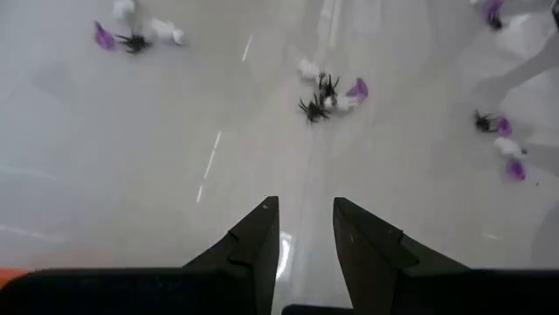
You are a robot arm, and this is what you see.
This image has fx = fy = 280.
[request] Camera view: the small black plastic spider at column 136, row 43 left or right of the gripper? Tell me briefly.
[reply] Going by the photo, left.
[request] Project the fingertip-to-small black plastic spider at column 136, row 43 vector onto the approach axis: how long is it in cm? Tell me briefly.
[reply] About 20.0 cm, forward only.
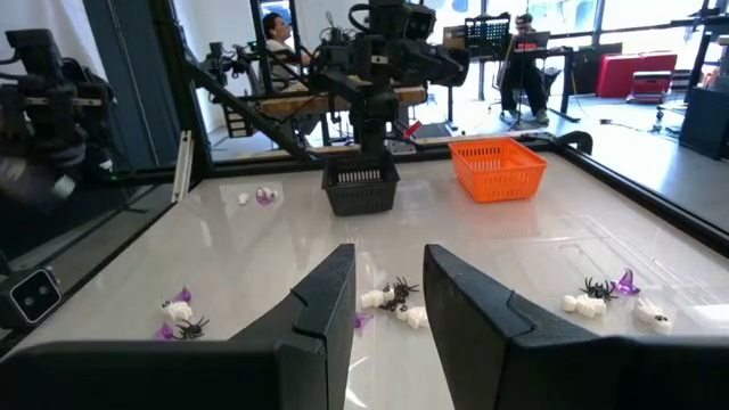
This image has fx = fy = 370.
[request] Camera view: the black spider at column 598, row 290 left or right of the gripper? Tell me briefly.
[reply] Going by the photo, right.
[request] Project the fingertip-to-tiny purple trinket at column 627, row 288 vector onto the approach axis: how long is it in cm? Tell me briefly.
[reply] About 20.5 cm, forward only.
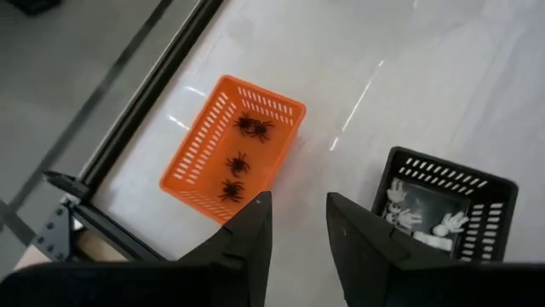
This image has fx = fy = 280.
[request] Camera view: the orange tray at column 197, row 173 left or right of the gripper? Tell me briefly.
[reply] Going by the photo, left.
[request] Project the fingertip-to-black basket at column 483, row 193 vector onto the approach axis: how long is it in cm? Tell me briefly.
[reply] About 14.5 cm, forward only.
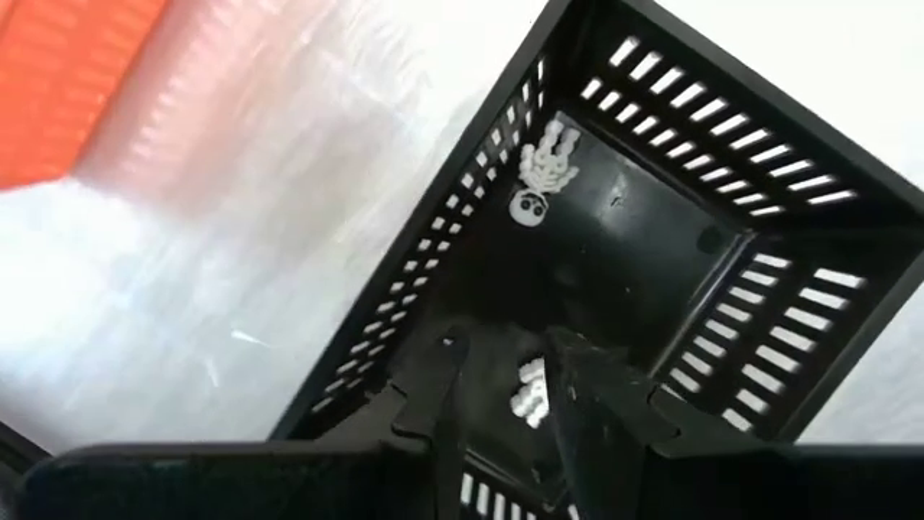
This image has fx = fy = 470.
[request] Camera view: the small white skeleton at column 546, row 174 left or right of the gripper? Tell me briefly.
[reply] Going by the photo, right.
[request] Project the fingertip-to-slotted orange plastic basket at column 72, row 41 vector onto the approach axis: how long is it in cm? Tell me briefly.
[reply] About 4.7 cm, forward only.
